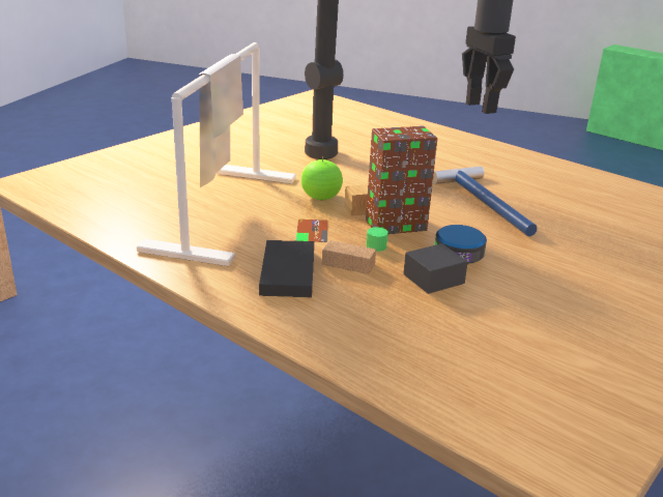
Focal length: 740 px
From the viewpoint of this photo, the card at (x=312, y=230) is 1.3 metres away.
The box at (x=348, y=257) lies at roughly 1.2 metres from the camera.
The distance from the camera to point (x=172, y=372) is 2.1 metres.
The segment joining point (x=256, y=171) and the box at (x=348, y=257) has a length of 0.4 metres.
